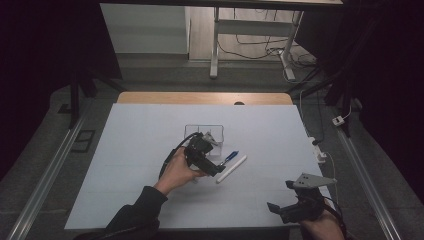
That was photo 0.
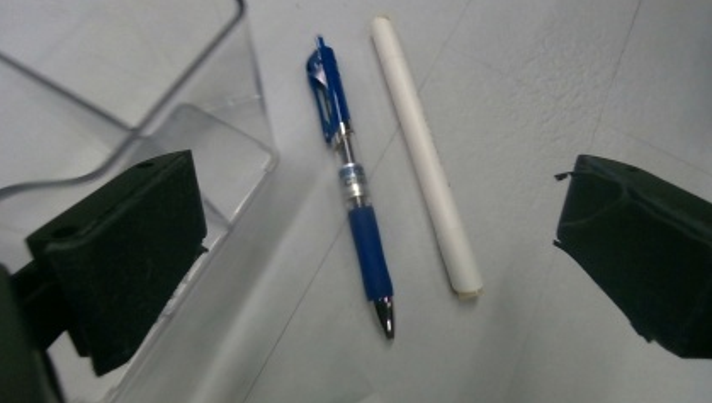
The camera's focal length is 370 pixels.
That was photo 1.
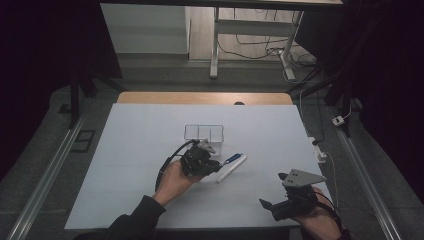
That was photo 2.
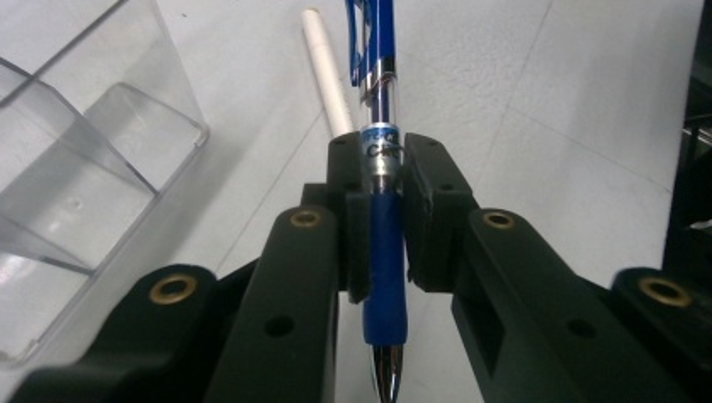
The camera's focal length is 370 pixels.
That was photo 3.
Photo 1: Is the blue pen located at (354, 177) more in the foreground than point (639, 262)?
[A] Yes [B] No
B
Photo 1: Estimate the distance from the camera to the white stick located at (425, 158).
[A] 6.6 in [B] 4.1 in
A
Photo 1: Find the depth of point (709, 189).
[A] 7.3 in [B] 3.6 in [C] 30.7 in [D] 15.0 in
A
